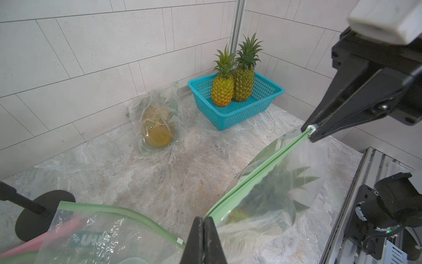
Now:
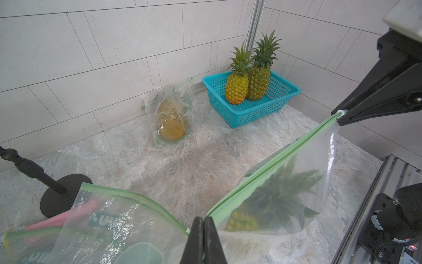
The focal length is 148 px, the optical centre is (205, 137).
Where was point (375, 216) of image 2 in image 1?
[359, 208]
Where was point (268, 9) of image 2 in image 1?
[248, 12]
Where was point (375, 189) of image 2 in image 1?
[358, 182]
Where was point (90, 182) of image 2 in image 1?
[71, 199]
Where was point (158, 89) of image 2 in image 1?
[143, 95]
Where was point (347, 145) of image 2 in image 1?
[330, 140]
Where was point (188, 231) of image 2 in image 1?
[179, 240]
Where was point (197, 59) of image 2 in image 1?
[182, 62]
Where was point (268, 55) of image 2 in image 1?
[250, 57]
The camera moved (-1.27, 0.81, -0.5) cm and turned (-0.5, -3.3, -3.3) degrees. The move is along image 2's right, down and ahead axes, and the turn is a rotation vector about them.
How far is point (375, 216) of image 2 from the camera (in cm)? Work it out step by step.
Match in image 1: (359, 208)
Lens distortion: small, but non-square pixels can throw off triangulation
Depth ~ 38.5 cm
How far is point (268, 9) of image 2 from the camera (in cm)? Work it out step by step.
Match in image 1: (248, 12)
Lens distortion: small, but non-square pixels can throw off triangulation
Depth ~ 66.8 cm
